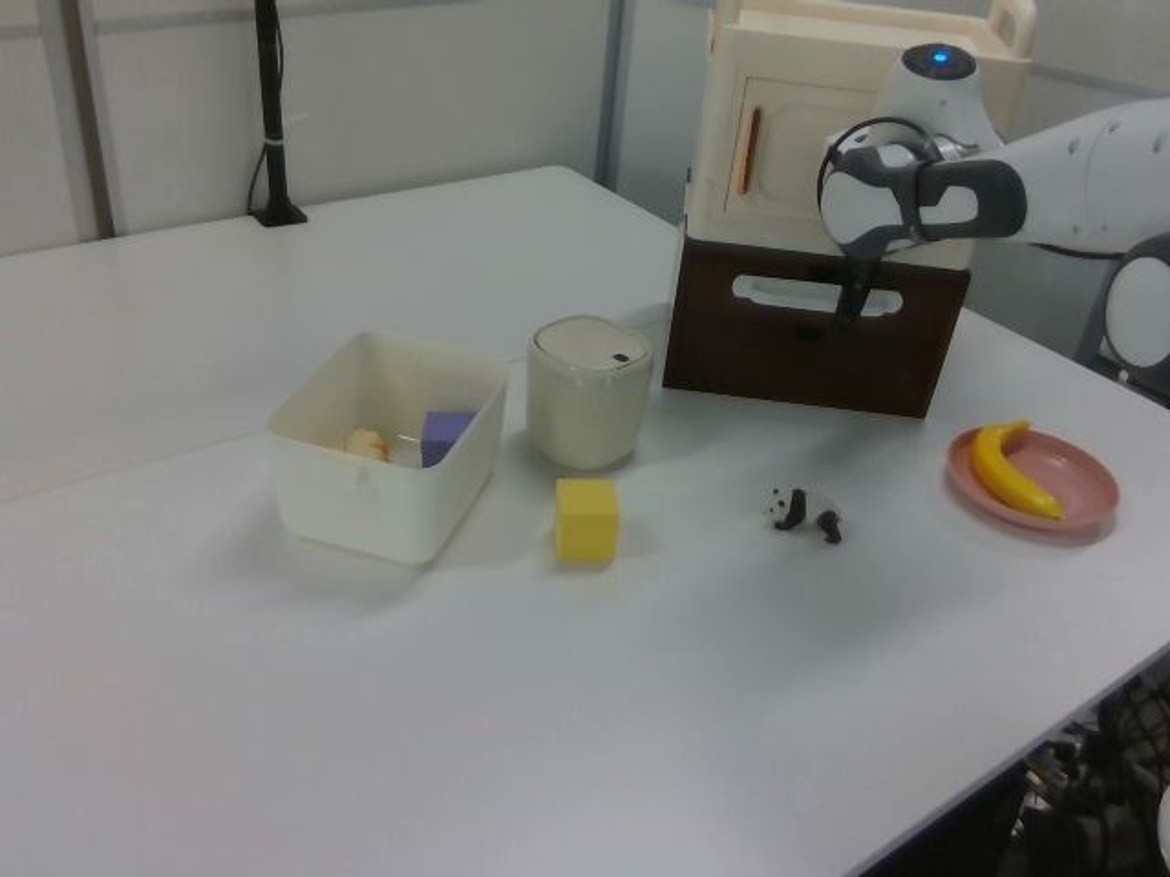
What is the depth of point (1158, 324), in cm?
66.6
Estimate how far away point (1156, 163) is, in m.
0.737
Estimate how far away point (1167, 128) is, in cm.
73.9
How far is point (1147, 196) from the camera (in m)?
0.747
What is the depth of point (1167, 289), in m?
0.662
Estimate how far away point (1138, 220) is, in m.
0.763
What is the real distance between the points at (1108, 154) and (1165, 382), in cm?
18.8
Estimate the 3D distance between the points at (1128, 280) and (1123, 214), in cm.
10.6
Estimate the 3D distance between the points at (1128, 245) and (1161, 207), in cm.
5.9
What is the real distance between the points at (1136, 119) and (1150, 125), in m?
0.019
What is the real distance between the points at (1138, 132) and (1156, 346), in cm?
17.9
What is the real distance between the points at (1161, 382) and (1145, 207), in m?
0.140
